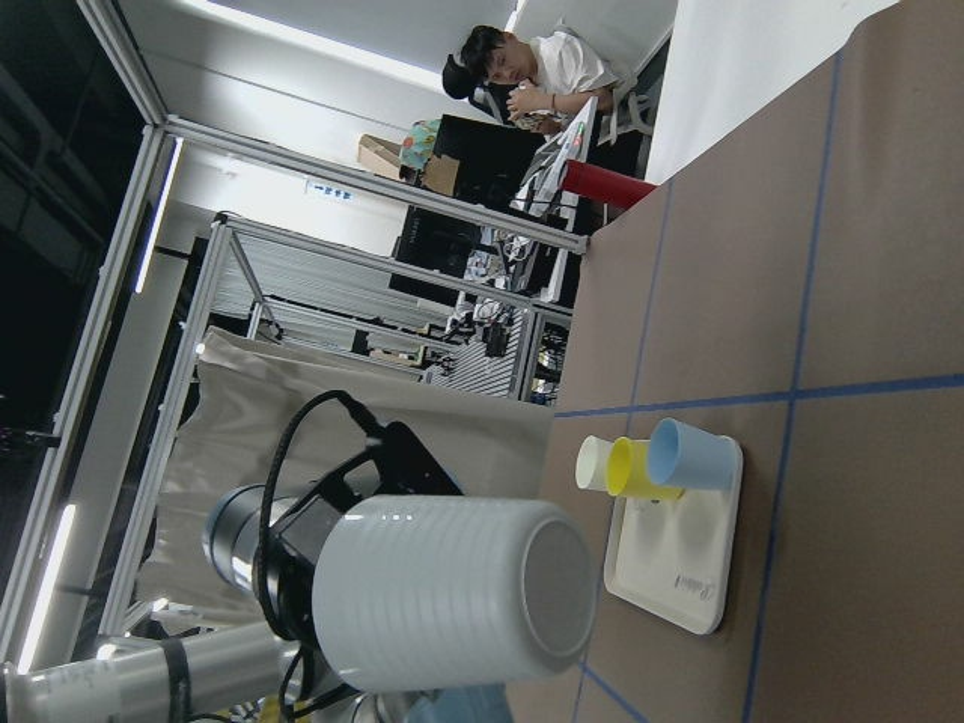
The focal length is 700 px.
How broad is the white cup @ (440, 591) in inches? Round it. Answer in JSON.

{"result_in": 3}

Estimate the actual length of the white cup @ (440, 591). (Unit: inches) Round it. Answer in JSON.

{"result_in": 5}

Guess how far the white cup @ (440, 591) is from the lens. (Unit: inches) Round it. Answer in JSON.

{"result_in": 11}

